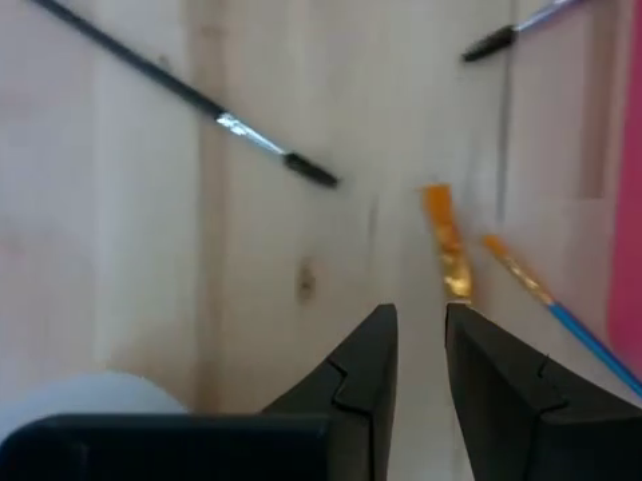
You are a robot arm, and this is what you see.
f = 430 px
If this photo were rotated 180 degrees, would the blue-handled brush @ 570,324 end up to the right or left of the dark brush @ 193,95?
Left
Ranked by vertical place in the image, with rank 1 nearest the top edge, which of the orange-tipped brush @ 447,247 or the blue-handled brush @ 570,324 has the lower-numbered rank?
The orange-tipped brush
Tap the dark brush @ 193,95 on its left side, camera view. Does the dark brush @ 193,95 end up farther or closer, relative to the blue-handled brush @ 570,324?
Closer
